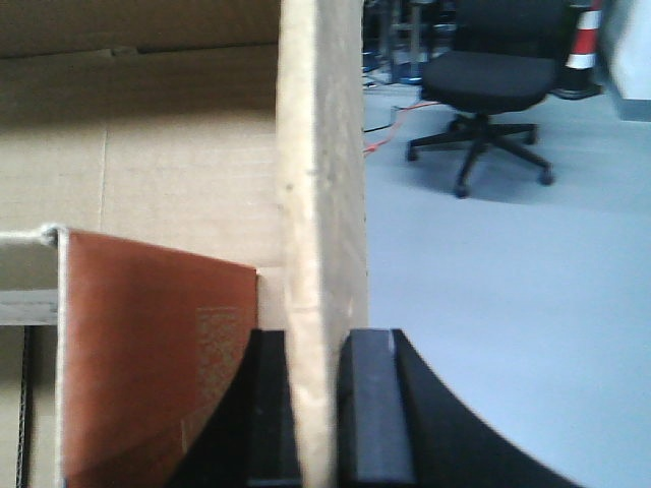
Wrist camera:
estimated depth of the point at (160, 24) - 28.4 centimetres
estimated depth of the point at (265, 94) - 30.3 centimetres
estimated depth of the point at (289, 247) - 9.3 centimetres
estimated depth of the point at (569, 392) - 123.8 centimetres
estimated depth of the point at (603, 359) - 128.0 centimetres
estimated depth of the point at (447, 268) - 152.9 centimetres
